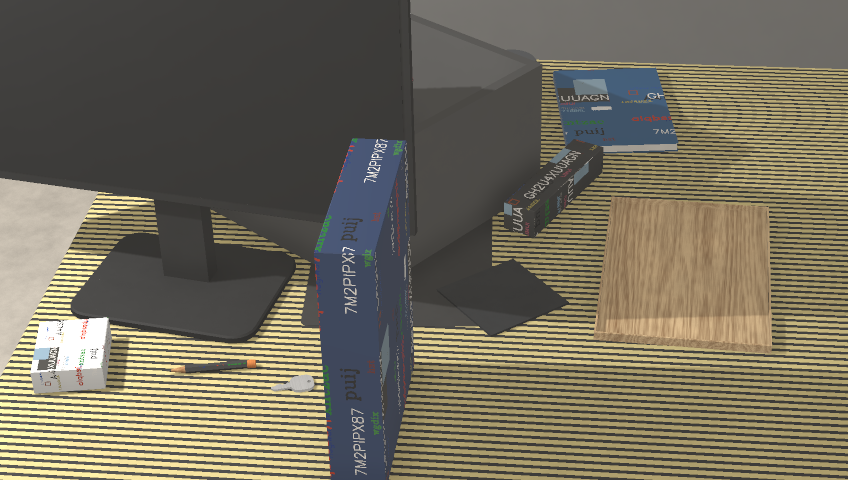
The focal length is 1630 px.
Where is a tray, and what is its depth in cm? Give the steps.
Location: (686, 275)
Opposite edges: (602, 267), (770, 280)
Size in the image = √((770 − 602)² + (280 − 267)²) = 169 px
Real size ≈ 18.8 cm
Depth = focal length × real size / size in the image = 1630 × 18.8 / 169 = 181.3 cm
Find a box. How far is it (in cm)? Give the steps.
Location: (71, 355)
Opposite edges: (33, 358), (109, 352)
Size in the image = √((109 − 33)² + (358 − 352)²) = 76 px
Real size ≈ 7.8 cm
Depth = focal length × real size / size in the image = 1630 × 7.8 / 76 = 167.3 cm
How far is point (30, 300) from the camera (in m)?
3.284
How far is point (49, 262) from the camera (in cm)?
339.8
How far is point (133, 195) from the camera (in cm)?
178.2
